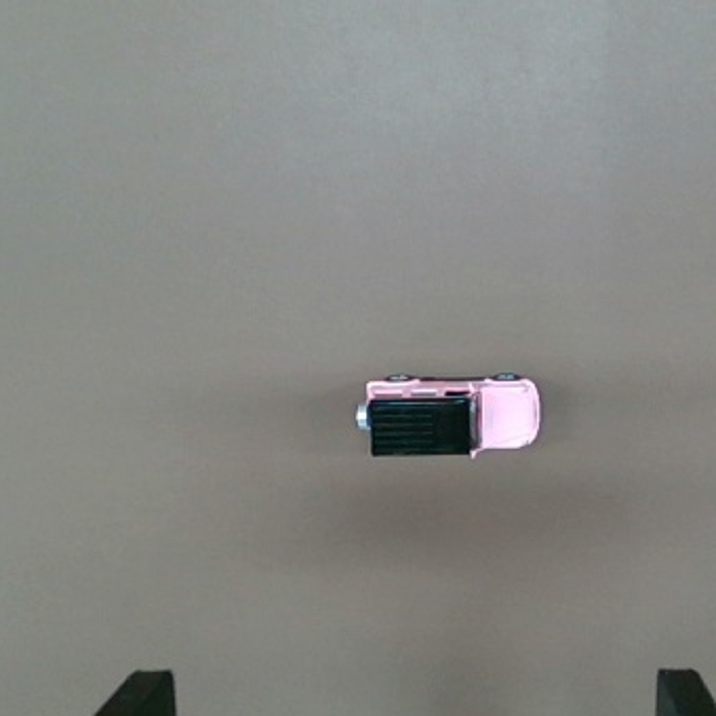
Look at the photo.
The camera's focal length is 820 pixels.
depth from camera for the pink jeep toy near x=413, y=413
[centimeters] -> ~57.2 centimeters
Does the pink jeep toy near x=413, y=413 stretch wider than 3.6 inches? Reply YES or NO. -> NO
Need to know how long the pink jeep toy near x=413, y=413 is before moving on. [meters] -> ~0.132 meters
